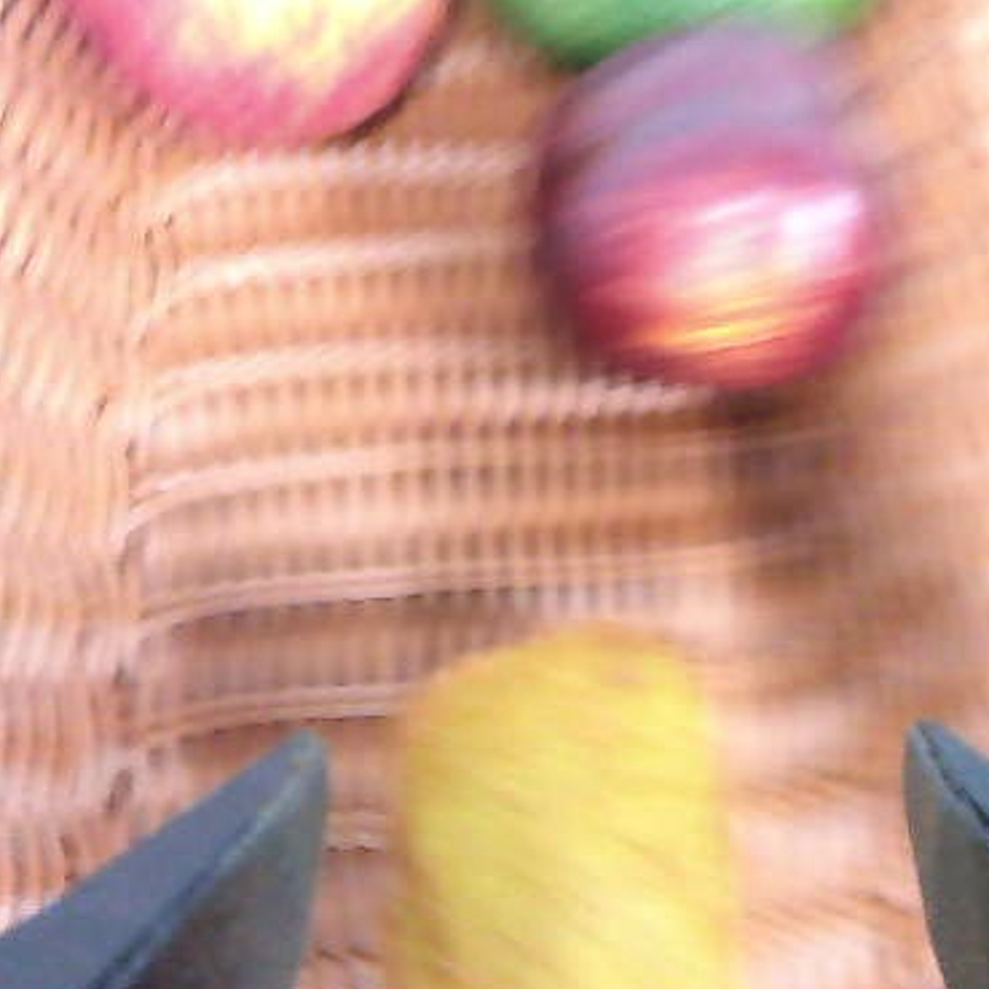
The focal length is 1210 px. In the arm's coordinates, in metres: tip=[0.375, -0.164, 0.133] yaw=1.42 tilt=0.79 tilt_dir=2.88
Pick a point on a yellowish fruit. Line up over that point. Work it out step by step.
Yellowish fruit: pixel (561, 875)
Spot straight below the gripper: (592, 832)
Offset right in the image ≈ -0.004 m
Offset up in the image ≈ -0.006 m
Image right, in the arm's axes = (cos(yaw), sin(yaw)) = (cos(1.42), sin(1.42)) = (0.150, 0.989)
Image up, in the arm's axes = (-sin(yaw), cos(yaw)) = (-0.989, 0.150)
Move = offset right * image right + offset up * image up = -0.004 * (0.150, 0.989) + (-0.006) * (-0.989, 0.150) = (0.005, -0.005) m
Target = tip + move = (0.375, -0.164) + (0.005, -0.005) = (0.380, -0.169) m
Distance to move = sqrt(0.005^2 + (-0.005)^2) = 0.007 m
Lined up to begin with (within 0.02 m)? 0.007 < 0.02, so yes
